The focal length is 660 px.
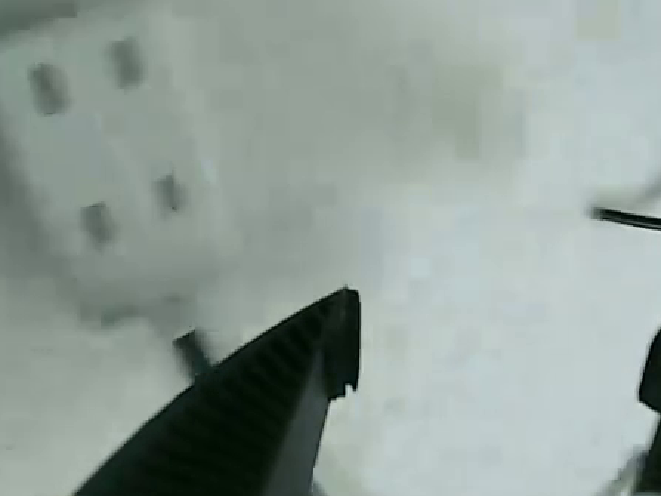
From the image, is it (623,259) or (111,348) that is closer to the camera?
(111,348)

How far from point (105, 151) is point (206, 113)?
20 mm

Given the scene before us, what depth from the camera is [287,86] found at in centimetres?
14.0

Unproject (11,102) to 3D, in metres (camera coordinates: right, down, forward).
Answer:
(-0.056, -0.026, 0.125)

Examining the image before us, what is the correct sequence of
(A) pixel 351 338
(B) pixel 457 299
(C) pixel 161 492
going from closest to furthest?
1. (C) pixel 161 492
2. (A) pixel 351 338
3. (B) pixel 457 299

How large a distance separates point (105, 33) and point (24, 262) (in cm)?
4.5

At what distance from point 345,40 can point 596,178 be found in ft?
0.252

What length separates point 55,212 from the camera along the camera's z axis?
0.426ft

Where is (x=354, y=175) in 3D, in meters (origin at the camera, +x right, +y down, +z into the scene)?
(0.005, -0.016, 0.147)

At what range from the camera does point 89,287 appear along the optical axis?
134 mm

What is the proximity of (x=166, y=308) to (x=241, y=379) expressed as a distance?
4.0 cm

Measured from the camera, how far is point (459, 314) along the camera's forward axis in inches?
6.36

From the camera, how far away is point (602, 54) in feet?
0.539

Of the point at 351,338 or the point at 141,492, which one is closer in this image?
the point at 141,492

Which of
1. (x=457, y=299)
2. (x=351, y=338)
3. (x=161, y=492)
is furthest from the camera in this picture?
(x=457, y=299)

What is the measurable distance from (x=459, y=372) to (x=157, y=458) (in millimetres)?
91

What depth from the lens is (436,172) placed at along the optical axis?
15.4cm

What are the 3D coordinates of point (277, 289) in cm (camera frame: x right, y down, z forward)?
(-1.1, 0.9, 14.6)

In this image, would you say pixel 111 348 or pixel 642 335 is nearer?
pixel 111 348

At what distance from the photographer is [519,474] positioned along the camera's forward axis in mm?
174

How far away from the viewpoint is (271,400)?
101 mm

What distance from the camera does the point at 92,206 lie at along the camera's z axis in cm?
13.2

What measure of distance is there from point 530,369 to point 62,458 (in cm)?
10.9
